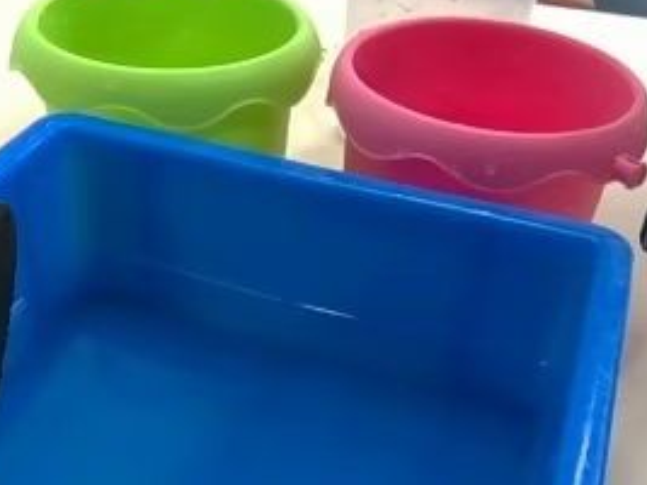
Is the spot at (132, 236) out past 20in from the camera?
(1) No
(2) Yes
1
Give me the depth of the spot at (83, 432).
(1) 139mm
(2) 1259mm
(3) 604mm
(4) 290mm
4
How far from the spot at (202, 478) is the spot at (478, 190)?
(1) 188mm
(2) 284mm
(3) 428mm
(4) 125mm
4
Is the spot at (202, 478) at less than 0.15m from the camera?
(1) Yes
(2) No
2
